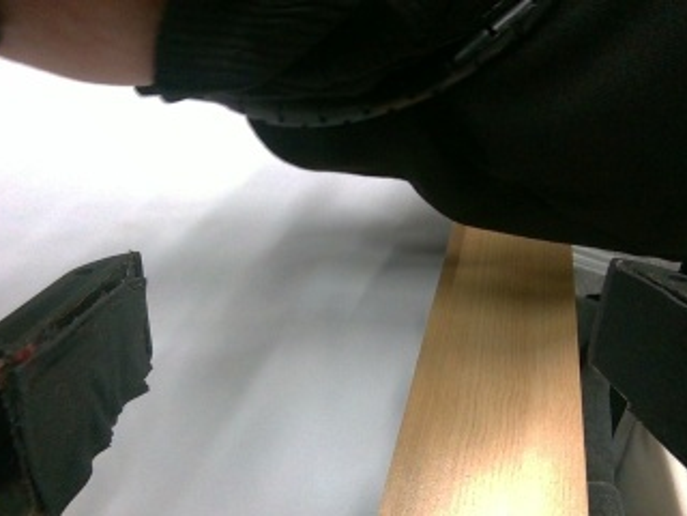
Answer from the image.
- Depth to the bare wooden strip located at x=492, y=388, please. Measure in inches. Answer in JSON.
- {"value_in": 8.2}
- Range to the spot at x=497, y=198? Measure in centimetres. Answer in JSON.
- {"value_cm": 16.6}
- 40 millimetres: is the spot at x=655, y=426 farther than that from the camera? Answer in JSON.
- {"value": true}
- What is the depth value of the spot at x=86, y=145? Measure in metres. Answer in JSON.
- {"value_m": 0.281}
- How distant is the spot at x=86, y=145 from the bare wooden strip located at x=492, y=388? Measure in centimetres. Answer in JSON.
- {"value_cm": 26.8}
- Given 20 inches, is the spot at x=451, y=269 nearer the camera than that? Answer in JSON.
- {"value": true}
